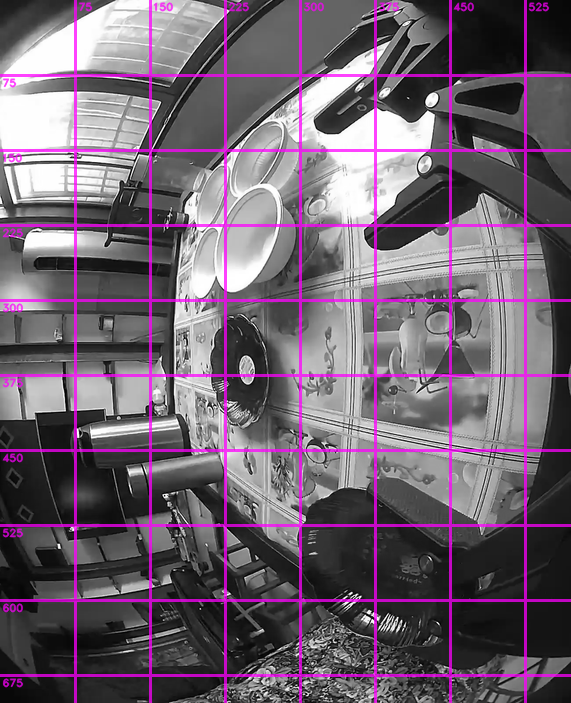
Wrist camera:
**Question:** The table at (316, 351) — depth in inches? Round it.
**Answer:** 12

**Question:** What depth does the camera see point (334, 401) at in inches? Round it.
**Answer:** 11

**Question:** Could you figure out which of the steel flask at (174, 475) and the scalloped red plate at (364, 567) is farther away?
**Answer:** steel flask

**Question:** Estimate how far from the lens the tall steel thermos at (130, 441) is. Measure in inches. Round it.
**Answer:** 21

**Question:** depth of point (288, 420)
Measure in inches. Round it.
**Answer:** 13

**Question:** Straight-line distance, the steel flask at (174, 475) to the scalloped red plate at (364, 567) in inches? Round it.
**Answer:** 14

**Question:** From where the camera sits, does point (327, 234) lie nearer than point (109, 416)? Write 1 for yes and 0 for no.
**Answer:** 1

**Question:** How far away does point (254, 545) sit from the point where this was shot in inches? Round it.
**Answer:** 16

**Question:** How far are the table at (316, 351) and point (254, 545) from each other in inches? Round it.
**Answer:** 15

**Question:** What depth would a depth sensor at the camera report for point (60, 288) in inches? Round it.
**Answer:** 62

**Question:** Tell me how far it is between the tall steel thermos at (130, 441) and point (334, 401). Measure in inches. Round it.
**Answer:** 20

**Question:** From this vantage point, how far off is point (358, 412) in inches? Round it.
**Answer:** 10

